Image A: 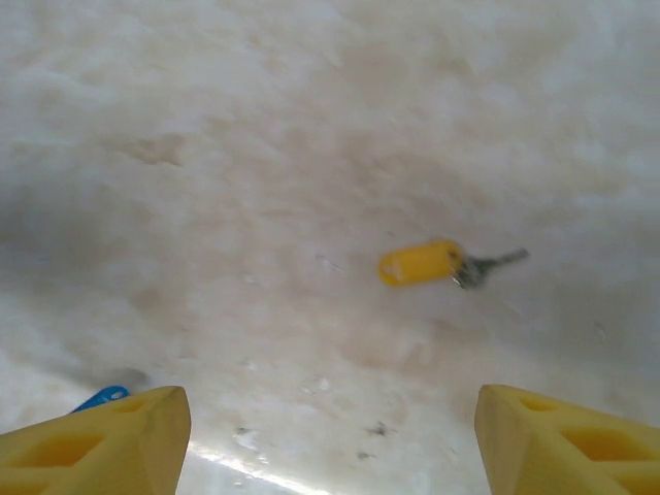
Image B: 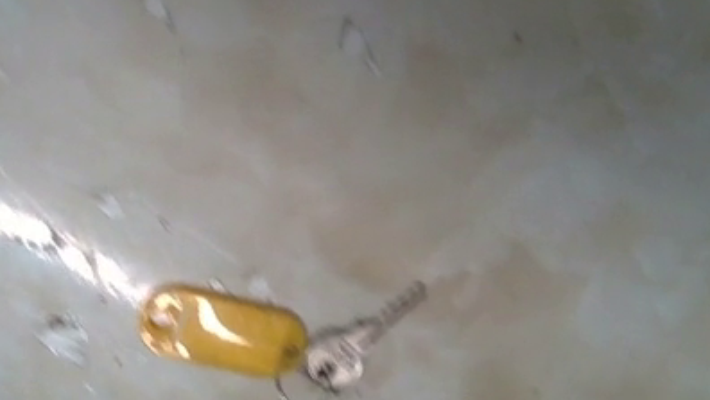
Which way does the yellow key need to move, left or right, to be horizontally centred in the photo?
right
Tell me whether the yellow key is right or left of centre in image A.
right
